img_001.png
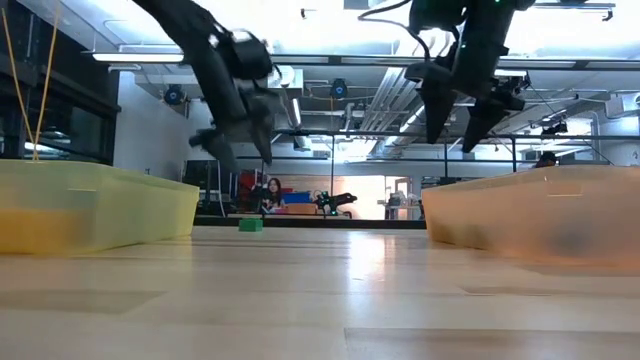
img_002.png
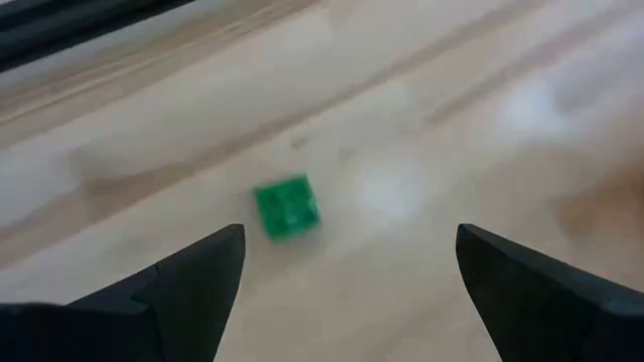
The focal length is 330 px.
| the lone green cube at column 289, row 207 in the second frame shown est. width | 3 cm |
